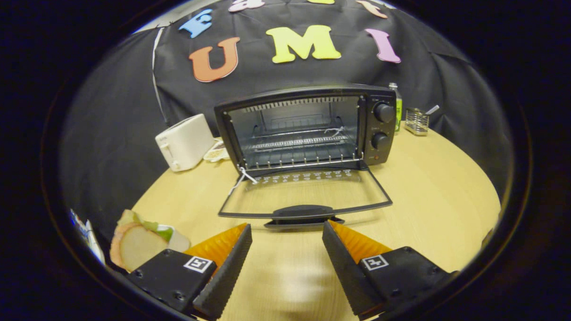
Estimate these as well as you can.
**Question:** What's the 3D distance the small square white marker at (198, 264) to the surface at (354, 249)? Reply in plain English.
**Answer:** Taking depth into account, the small square white marker at (198, 264) and the surface at (354, 249) are 4.1 inches apart.

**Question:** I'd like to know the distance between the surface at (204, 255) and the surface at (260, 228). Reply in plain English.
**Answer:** In the real scene, the surface at (204, 255) and the surface at (260, 228) are separated by 6.6 inches, point to point.

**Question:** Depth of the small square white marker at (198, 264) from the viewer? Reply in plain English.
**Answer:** Relative to the camera, the small square white marker at (198, 264) sits at a depth of 2.3 inches.

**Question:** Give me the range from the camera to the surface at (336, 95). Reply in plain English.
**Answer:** The surface at (336, 95) sits 9.1 inches from the camera.

